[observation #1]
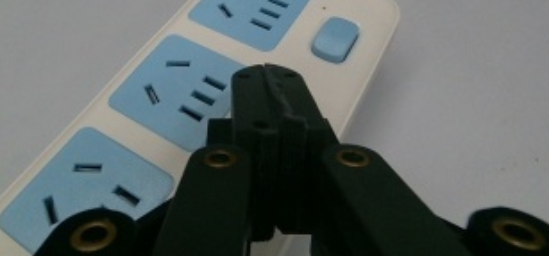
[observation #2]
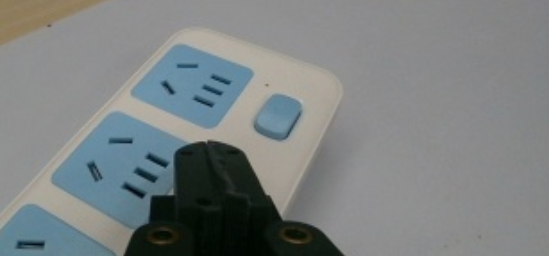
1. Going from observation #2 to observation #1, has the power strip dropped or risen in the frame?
Risen.
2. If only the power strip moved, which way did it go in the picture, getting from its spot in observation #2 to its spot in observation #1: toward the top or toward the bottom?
Toward the top.
